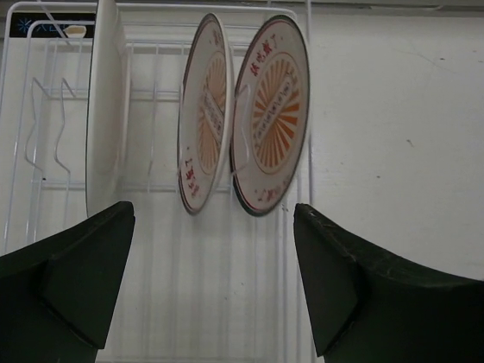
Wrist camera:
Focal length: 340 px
Project the fingertip-to-rack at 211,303 vector onto the approach axis: how long is it, in millimetres?

roughly 46 mm

Estimate how far the white plate at 271,115 sits to the left or right of the gripper tips. I need it in millimetres.

right 47 mm

What is the depth gap between the gripper fingertips and the white plate at 271,115, along the approach direction only, in millimetres?

roughly 150 mm

